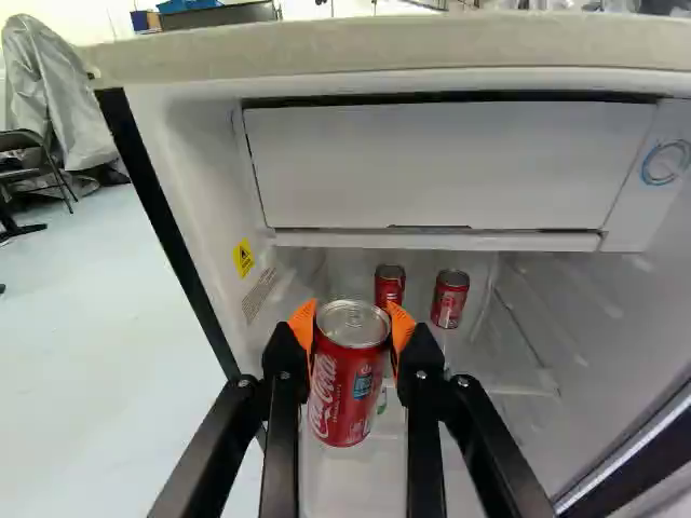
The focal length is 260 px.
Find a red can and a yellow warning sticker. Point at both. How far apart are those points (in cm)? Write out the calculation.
Red can: at (335, 416), depth ~ 14.8 cm
Yellow warning sticker: at (243, 256), depth ~ 24.9 cm
Gap in the image plane ~ 13.7 cm
Depth gap = 24.9 - 14.8 = 10.1 cm
Distance = sqrt(gap in the image plane**2 + depth gap**2) = sqrt(13.7**2 + 10.1**2) = 17.0 cm
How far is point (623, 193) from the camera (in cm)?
22.6
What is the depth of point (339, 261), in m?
0.596
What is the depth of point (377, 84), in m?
0.130
